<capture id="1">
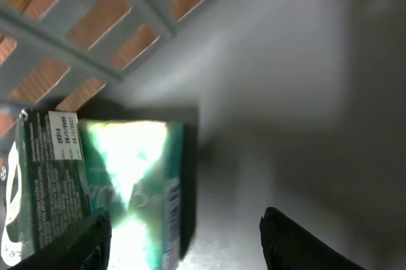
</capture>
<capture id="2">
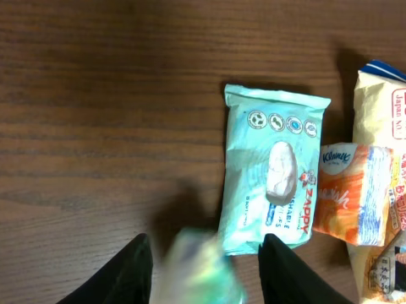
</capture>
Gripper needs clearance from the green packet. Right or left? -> Left.
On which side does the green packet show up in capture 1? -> Left.
